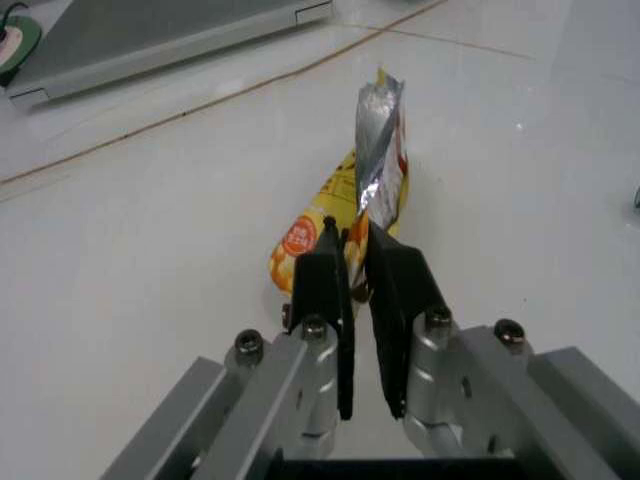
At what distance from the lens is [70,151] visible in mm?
270

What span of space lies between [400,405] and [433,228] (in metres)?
0.102

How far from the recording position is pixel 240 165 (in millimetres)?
230

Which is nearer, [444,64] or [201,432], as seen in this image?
[201,432]

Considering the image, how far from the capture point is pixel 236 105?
26.9cm

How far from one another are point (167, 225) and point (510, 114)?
0.769 ft

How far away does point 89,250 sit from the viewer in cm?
21.0

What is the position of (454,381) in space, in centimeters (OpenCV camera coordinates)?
(3.4, 2.6, 8.1)

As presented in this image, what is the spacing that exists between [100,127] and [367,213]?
0.268m

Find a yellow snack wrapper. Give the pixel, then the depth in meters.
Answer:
[382, 140], 0.132 meters

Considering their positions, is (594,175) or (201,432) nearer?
(201,432)

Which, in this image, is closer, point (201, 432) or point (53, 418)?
point (201, 432)

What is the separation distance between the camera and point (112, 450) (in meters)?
0.145

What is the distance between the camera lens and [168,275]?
191mm

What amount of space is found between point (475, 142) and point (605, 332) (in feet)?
0.348

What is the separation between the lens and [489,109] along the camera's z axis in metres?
0.222

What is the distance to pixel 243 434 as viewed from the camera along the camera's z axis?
0.197 ft

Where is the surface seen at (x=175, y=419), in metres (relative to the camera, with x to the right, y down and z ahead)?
(-0.030, 0.028, 0.067)
